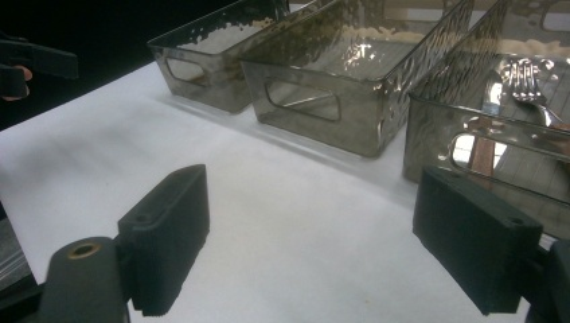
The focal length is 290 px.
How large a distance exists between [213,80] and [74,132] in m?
0.219

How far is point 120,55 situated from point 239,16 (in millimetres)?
297

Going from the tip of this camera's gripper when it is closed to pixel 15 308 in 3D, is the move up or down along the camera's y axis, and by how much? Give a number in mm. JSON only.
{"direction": "down", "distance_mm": 21}

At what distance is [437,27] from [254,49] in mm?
176

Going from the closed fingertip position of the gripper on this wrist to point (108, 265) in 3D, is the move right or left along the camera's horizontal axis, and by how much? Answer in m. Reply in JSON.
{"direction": "left", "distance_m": 0.043}

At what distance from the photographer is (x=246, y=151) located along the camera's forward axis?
30.1 cm

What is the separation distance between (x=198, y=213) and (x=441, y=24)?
28.9 centimetres

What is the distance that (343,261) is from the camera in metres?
0.194

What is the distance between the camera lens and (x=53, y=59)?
0.964 ft

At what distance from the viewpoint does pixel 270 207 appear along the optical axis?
240mm

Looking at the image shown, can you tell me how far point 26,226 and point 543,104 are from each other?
19.82 inches

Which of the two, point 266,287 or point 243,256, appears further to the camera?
point 243,256

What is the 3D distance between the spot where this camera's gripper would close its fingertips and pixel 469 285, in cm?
6.0

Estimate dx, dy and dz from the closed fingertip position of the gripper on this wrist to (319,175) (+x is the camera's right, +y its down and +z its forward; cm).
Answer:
(2.2, 0.6, 14.6)

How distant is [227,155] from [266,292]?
15.3 centimetres

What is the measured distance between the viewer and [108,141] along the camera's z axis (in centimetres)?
36.5

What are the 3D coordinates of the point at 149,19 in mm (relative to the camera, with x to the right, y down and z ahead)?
(-283, -298, 610)

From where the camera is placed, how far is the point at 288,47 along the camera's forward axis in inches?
13.72

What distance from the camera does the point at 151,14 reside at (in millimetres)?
606

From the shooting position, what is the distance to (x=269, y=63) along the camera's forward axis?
0.868 ft

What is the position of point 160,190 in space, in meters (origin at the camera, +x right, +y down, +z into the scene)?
(-0.033, 0.008, 0.077)

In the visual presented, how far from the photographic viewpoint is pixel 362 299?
0.573 feet

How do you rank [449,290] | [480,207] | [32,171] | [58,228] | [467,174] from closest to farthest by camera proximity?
[480,207], [449,290], [467,174], [58,228], [32,171]

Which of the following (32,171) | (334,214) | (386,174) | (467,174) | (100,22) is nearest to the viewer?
(467,174)

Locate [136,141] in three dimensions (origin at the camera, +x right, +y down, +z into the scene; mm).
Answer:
(-180, -24, 354)

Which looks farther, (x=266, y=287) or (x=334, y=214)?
(x=334, y=214)

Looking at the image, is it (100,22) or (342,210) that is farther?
(100,22)
